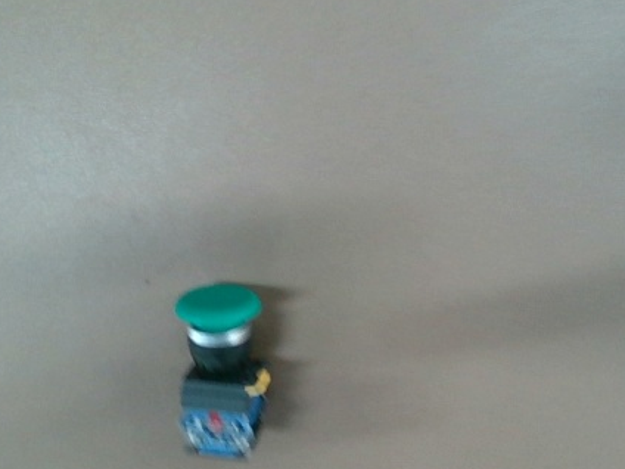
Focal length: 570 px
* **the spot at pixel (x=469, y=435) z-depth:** 27 centimetres
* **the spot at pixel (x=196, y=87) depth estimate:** 26 centimetres
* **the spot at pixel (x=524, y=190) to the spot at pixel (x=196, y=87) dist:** 15 centimetres
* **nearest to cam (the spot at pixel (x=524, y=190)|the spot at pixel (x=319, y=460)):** the spot at pixel (x=524, y=190)
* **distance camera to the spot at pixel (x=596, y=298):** 25 centimetres
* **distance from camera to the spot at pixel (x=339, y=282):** 27 centimetres
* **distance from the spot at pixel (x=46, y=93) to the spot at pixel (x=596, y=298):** 27 centimetres
